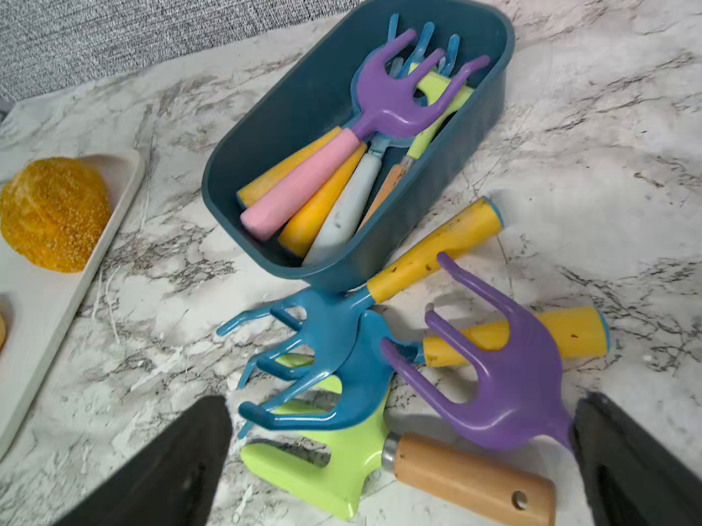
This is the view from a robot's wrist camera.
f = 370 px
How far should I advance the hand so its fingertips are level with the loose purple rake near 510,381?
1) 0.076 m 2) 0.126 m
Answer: 1)
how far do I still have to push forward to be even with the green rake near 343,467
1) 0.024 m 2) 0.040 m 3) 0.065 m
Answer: 3)
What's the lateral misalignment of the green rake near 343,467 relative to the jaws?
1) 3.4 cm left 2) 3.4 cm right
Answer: 1)
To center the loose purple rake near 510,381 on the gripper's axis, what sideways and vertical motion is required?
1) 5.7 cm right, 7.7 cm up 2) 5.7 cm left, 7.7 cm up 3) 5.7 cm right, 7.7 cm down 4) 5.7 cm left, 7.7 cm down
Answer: 3)
